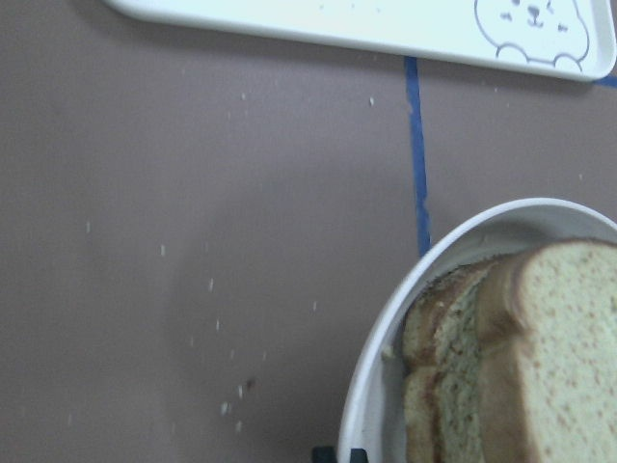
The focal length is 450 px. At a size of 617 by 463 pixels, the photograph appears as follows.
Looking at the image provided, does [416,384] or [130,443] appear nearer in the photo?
[416,384]

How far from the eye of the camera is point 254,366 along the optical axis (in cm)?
22.4

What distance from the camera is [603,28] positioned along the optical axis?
1.133 feet

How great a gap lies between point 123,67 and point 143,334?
129 mm

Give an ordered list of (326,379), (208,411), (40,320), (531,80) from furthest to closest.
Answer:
(531,80), (326,379), (208,411), (40,320)

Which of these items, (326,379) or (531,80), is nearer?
(326,379)

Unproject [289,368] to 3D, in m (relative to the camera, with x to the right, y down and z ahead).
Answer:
(-0.010, 0.069, 0.231)

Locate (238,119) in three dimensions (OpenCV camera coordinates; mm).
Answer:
(-37, -61, 236)

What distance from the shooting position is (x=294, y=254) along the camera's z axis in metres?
0.239

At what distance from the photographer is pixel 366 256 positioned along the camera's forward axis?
255 millimetres

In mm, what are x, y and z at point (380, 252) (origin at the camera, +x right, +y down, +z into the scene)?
(41, 10, 259)

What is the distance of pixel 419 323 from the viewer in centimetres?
16.5

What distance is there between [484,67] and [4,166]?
28.7cm

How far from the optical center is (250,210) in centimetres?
23.3

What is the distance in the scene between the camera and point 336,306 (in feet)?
0.802

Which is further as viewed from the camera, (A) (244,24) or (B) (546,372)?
(A) (244,24)

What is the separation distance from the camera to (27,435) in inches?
7.33

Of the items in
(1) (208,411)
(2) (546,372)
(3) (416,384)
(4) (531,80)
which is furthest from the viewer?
(4) (531,80)

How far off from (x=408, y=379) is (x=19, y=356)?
16.1cm

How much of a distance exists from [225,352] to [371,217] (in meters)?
0.110

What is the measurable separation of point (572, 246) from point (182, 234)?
16.5 cm

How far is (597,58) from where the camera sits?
0.342 meters

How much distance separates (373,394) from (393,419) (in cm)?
1.5
